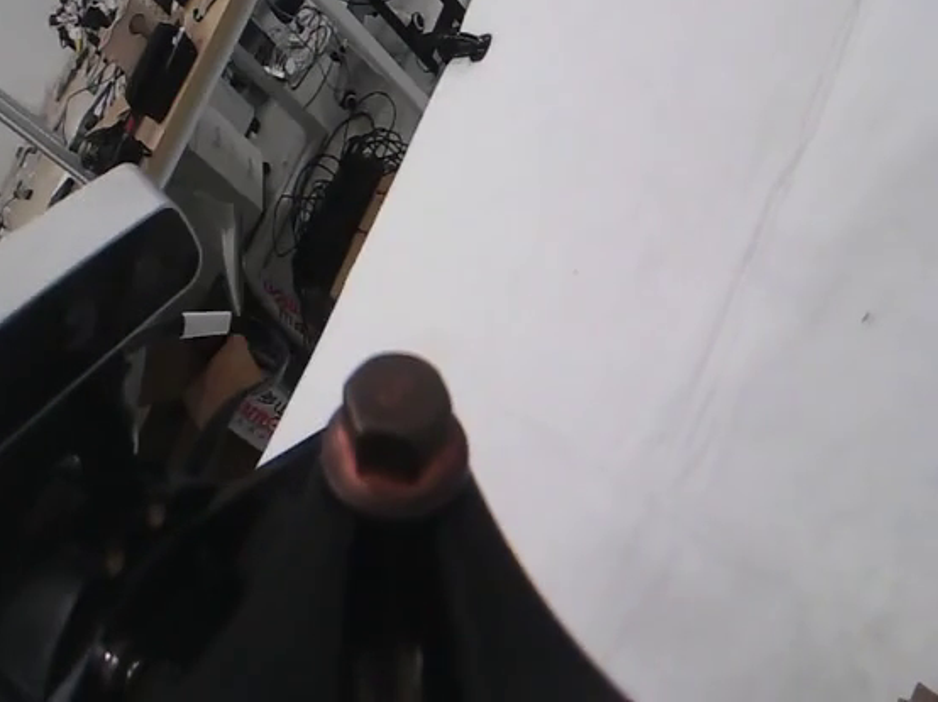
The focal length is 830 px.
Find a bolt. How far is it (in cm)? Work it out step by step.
Position in the image: (398, 406)
Edge pixels: (382, 355), (416, 479)
Apparent span = √((416 − 382)² + (479 − 355)²) = 129 px
Physical span ≈ 1.5 cm
Depth = focal length × physical span / apparent span = 830 × 1.5 / 129 = 9.7 cm
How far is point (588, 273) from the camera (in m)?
0.458
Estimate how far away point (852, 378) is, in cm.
32.1
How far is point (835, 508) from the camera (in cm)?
30.7
